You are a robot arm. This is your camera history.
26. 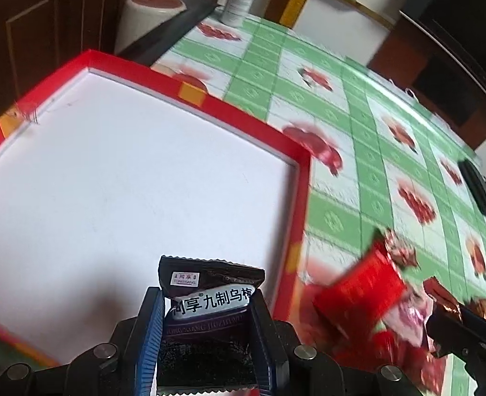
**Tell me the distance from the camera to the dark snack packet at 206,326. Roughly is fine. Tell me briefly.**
Somewhere near 0.10 meters.

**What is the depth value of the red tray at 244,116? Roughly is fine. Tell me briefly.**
Estimated at 0.29 meters.

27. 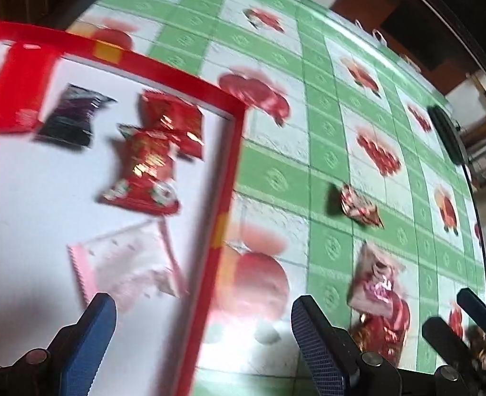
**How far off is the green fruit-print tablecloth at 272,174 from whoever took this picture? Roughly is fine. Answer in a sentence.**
It's 0.27 meters away.

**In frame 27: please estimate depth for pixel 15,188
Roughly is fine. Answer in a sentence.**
Its depth is about 0.16 meters.

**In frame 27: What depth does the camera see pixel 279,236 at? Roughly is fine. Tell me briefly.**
0.25 meters, roughly.

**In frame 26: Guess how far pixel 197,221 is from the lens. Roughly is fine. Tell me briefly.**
Estimated at 0.22 meters.

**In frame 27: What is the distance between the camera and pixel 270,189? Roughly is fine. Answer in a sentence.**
The depth is 0.26 meters.

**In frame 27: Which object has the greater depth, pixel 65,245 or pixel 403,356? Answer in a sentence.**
It would be pixel 403,356.

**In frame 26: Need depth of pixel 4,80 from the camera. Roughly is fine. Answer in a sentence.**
It's 0.71 meters away.

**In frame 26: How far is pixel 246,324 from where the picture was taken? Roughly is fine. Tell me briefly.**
Around 0.11 meters.

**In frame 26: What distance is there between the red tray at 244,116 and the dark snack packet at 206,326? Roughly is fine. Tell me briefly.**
Straight line: 0.22 meters.

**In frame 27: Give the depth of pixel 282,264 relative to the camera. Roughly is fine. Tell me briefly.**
Close to 0.24 meters.

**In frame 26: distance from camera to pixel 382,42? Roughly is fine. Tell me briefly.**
Depth: 1.33 meters.

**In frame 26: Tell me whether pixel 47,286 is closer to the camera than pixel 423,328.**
Yep.

